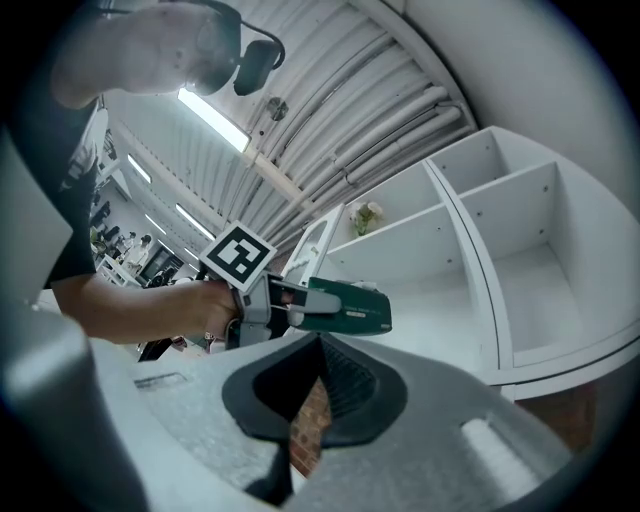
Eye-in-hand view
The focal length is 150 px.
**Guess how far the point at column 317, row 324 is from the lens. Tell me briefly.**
Estimated at 0.198 m.

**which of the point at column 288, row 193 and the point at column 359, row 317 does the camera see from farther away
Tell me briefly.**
Farther: the point at column 288, row 193

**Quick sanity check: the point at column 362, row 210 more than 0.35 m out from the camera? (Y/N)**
Y

